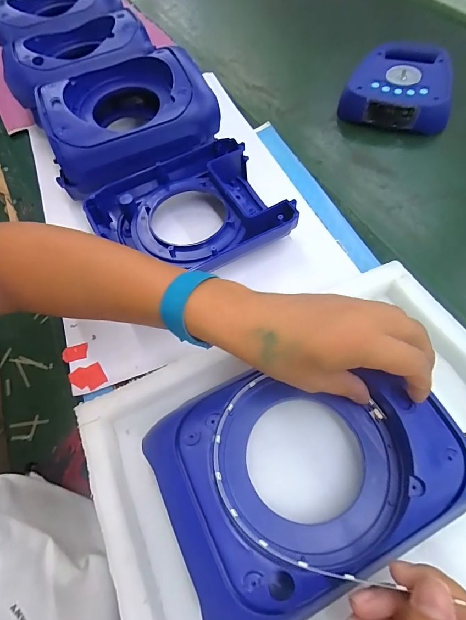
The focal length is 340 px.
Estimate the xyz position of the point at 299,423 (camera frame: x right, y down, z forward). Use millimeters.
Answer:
(58, 99, 296)

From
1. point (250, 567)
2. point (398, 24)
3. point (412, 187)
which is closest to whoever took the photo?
point (250, 567)

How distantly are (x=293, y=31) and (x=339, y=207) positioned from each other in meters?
0.92

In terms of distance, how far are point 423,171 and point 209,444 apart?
0.50m

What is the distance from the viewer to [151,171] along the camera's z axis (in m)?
0.45

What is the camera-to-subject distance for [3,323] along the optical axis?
1.27 meters

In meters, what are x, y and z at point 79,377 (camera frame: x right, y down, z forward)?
(-0.164, 0.073, 0.363)

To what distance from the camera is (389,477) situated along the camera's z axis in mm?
263

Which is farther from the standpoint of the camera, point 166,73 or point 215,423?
point 166,73

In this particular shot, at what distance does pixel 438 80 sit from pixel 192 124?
40.5 centimetres

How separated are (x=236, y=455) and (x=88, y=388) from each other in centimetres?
17.5

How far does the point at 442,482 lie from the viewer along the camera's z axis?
241 millimetres

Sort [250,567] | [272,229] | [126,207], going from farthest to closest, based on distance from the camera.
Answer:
[126,207], [272,229], [250,567]

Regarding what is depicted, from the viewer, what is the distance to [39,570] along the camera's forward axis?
281 mm

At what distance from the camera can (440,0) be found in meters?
0.77

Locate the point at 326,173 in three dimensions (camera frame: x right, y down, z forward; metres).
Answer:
(0.142, -0.208, 0.515)

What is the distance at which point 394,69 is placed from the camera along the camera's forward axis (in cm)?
56.0

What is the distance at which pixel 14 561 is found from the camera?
10.51 inches

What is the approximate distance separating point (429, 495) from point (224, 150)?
0.43 meters

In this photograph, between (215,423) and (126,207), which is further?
(126,207)

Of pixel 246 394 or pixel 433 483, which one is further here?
pixel 246 394

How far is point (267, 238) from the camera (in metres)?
0.39

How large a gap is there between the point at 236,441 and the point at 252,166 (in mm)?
496
